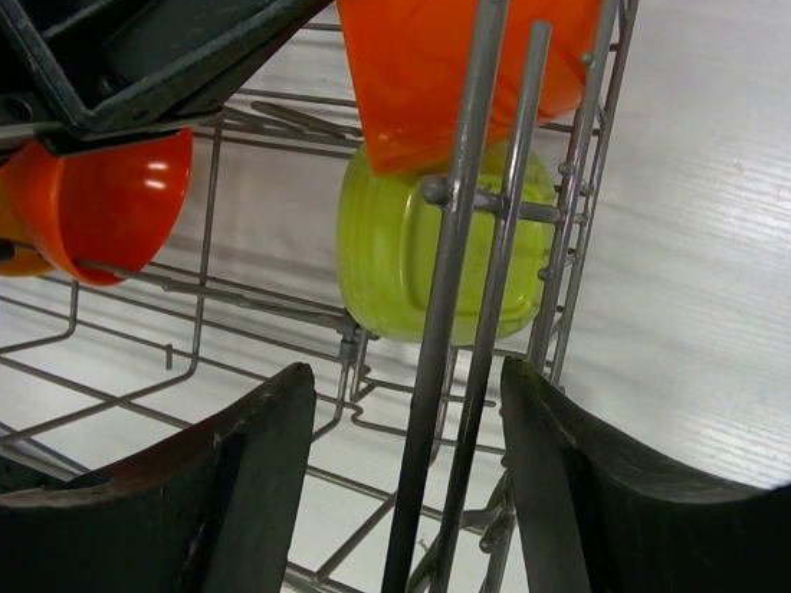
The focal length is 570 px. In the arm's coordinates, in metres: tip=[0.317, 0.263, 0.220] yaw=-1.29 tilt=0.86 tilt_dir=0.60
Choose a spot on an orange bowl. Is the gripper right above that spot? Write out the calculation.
Orange bowl: at (105, 206)
Where the gripper would land: (490, 328)
Offset right in the picture ≈ -0.211 m
Offset up in the picture ≈ 0.059 m
Picture right, in the arm's axes = (cos(yaw), sin(yaw)) = (cos(-1.29), sin(-1.29)) = (0.277, -0.961)
Picture up, in the arm's axes = (-sin(yaw), cos(yaw)) = (0.961, 0.277)
Move = offset right × picture right + offset up × picture up = -0.211 × (0.277, -0.961) + 0.059 × (0.961, 0.277) = (-0.002, 0.219) m
Target = tip + move = (0.317, 0.263) + (-0.002, 0.219) = (0.315, 0.482) m
Length of the move = √((-0.002)² + 0.219²) = 0.219 m
Lined up (within 0.02 m)? 0.219 ≥ 0.02, so no
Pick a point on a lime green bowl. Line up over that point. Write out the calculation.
Lime green bowl: at (387, 225)
Where the gripper would land: (490, 328)
Offset right in the picture ≈ -0.035 m
Offset up in the picture ≈ 0.042 m
Picture right, in the arm's axes = (cos(yaw), sin(yaw)) = (cos(-1.29), sin(-1.29)) = (0.277, -0.961)
Picture up, in the arm's axes = (-sin(yaw), cos(yaw)) = (0.961, 0.277)
Move = offset right × picture right + offset up × picture up = -0.035 × (0.277, -0.961) + 0.042 × (0.961, 0.277) = (0.031, 0.045) m
Target = tip + move = (0.317, 0.263) + (0.031, 0.045) = (0.348, 0.308) m
Length of the move = √(0.031² + 0.045²) = 0.055 m
Lined up before the move (within 0.02 m)? 0.055 ≥ 0.02, so no
